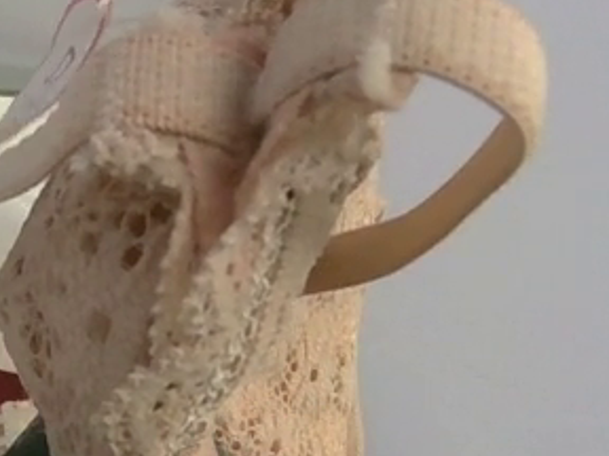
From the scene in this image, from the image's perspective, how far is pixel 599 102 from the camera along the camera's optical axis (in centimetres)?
75.8

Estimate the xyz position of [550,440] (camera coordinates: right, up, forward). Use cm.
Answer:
(20.1, -17.8, 78.7)

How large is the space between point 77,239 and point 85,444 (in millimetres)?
20

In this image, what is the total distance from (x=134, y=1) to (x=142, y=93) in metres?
0.56

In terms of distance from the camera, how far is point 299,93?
7.7 centimetres

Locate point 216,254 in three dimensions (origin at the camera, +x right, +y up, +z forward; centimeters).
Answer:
(-0.8, -0.2, 7.7)

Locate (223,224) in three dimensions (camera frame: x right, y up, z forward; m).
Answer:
(-0.007, 0.000, 0.079)

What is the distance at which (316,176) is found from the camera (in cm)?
7.8

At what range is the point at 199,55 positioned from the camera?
8.0cm

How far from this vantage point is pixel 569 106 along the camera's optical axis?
0.77 m

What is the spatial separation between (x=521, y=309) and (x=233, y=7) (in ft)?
2.41

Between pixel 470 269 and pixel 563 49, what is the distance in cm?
18.8

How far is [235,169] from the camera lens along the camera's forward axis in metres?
0.08

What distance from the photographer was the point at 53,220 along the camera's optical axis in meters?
0.09

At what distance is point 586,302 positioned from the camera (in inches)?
30.32

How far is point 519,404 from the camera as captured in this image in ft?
2.61
